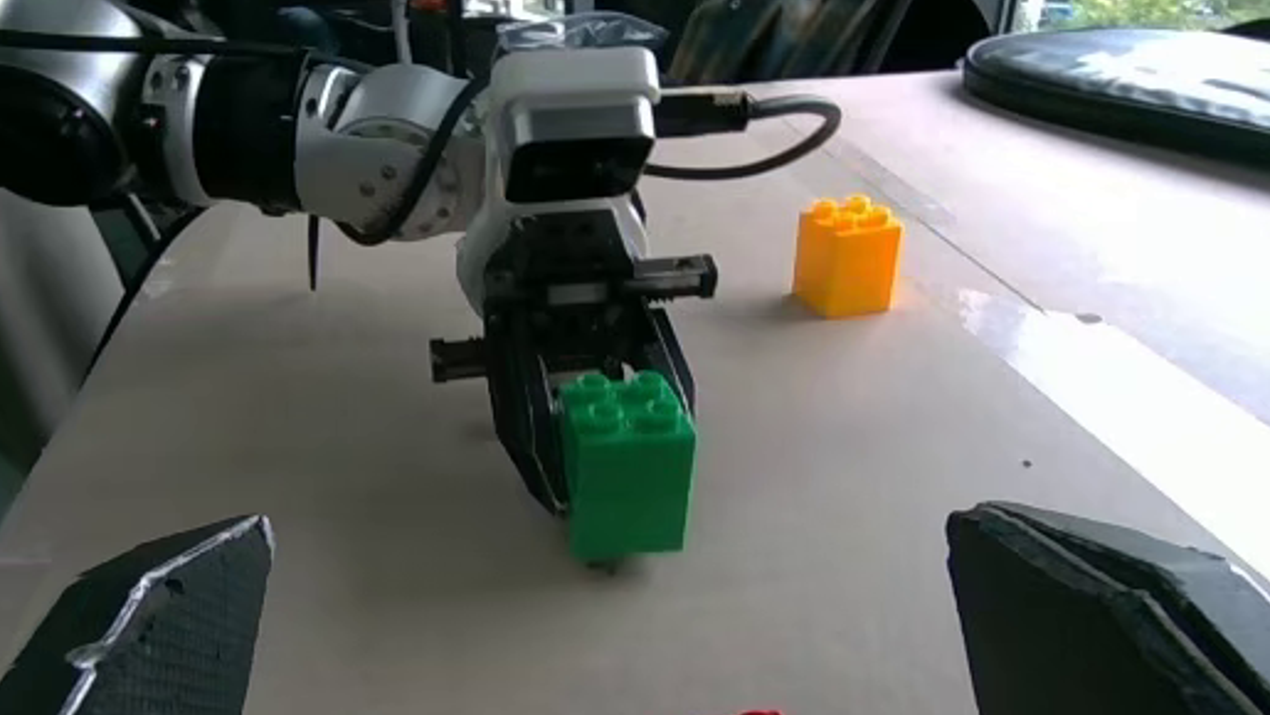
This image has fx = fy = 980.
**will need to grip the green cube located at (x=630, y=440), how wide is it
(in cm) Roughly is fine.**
Approximately 3 cm

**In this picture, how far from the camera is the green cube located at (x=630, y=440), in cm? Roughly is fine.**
Approximately 24 cm

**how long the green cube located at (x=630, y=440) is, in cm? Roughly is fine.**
Approximately 5 cm

